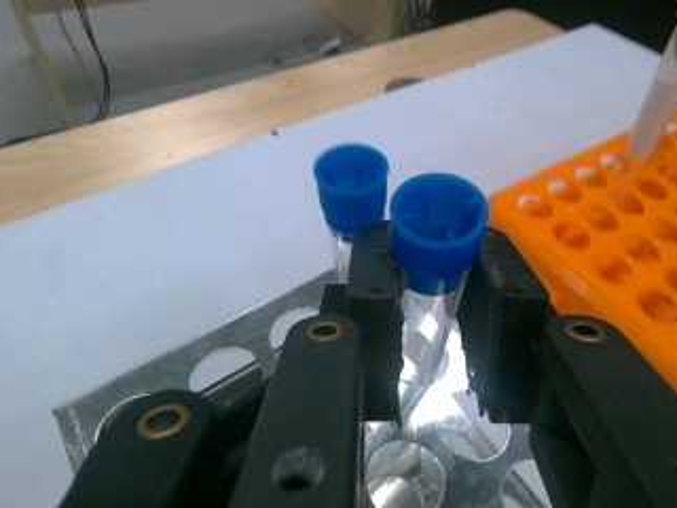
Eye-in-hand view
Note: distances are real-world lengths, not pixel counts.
The straight-line distance between pixel (576, 371) and pixel (3, 261) is 0.268 m.
Comparing pixel (293, 284) with pixel (576, 371), the nearer to the camera is pixel (576, 371).
In this photo, of pixel (115, 106) and pixel (3, 261), the more distant one is pixel (115, 106).
Looking at pixel (665, 157) and pixel (599, 94), what sits nearer the lens is pixel (665, 157).
From the viewpoint of this photo, pixel (9, 104) is 1.500 m away.
